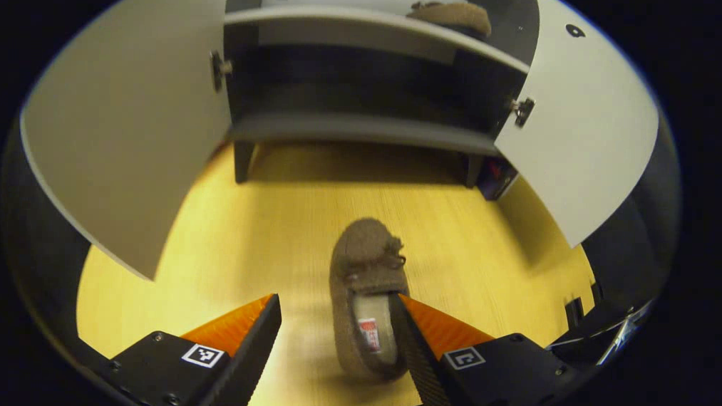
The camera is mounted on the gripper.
The distance between the lens and point x=202, y=258 is 20 centimeters.
The camera's distance to point x=176, y=309 comes out to 15 centimeters.
Point x=281, y=204 lies at roughly 27 centimeters from the camera.
The segment joining point x=184, y=280 and point x=202, y=258 has a length of 4 centimeters.
Point x=439, y=287 lies at roughly 23 centimeters from the camera.
Looking through the camera, point x=322, y=214 is about 27 centimeters away.
